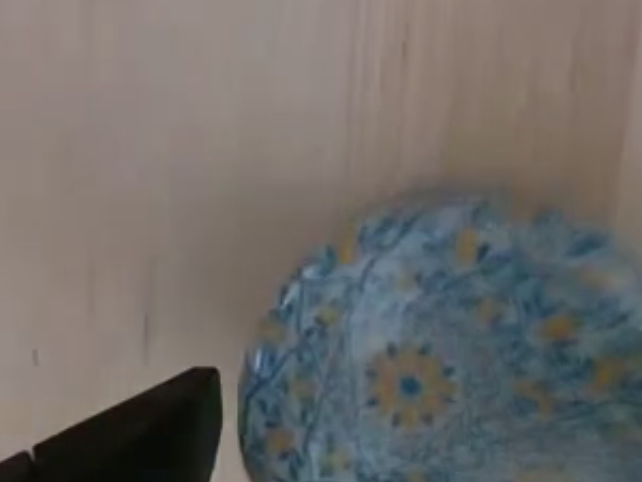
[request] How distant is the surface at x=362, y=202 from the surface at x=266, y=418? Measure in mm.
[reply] 45
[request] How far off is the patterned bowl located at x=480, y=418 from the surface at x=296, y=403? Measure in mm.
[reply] 25
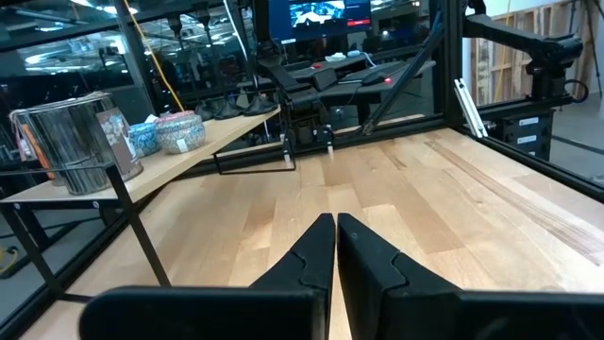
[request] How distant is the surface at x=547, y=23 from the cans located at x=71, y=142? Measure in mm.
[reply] 3754
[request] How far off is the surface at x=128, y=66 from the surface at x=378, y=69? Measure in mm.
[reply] 2719
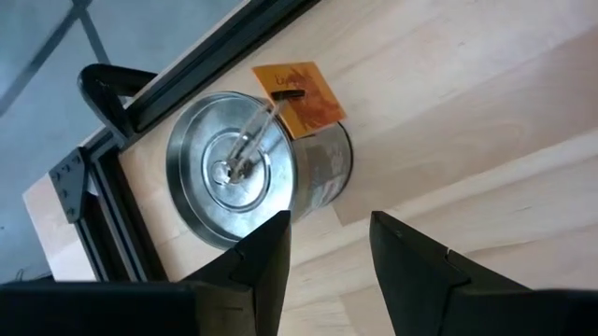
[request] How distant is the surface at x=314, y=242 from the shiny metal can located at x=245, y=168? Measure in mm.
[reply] 102
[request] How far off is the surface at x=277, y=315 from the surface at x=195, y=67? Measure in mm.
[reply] 214
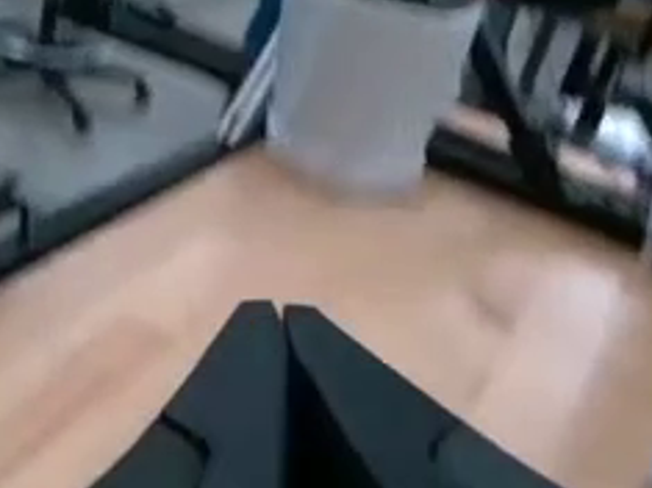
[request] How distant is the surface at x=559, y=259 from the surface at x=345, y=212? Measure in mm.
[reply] 157
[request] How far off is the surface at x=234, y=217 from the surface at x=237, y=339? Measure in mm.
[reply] 500
